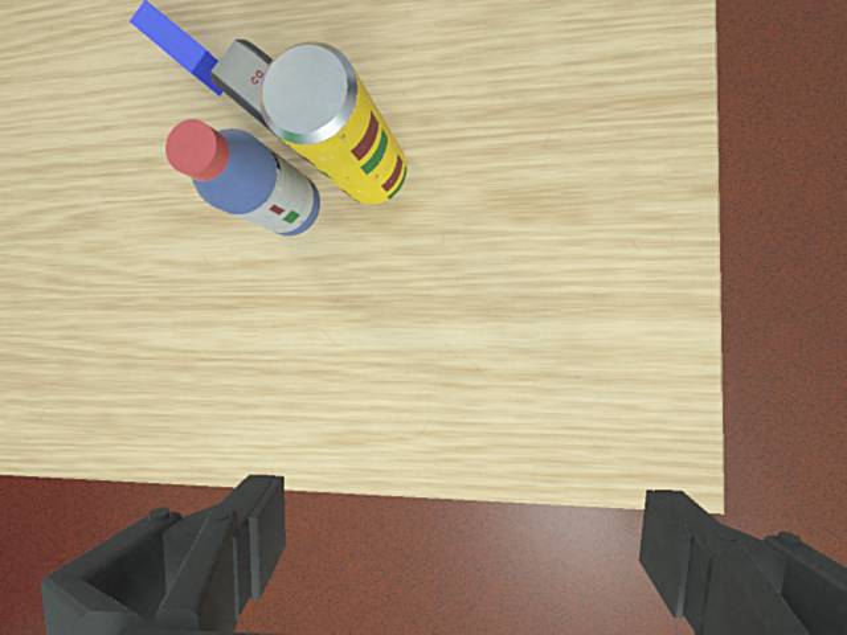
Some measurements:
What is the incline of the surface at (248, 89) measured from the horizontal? 10 degrees
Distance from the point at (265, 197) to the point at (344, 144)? 7.5 cm
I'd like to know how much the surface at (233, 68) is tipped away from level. 14 degrees
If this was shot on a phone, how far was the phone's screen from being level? 10 degrees
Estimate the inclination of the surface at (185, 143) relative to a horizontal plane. 0 degrees
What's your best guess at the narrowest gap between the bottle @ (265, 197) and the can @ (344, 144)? 1.9 cm
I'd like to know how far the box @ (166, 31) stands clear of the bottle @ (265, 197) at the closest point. 8.3 cm
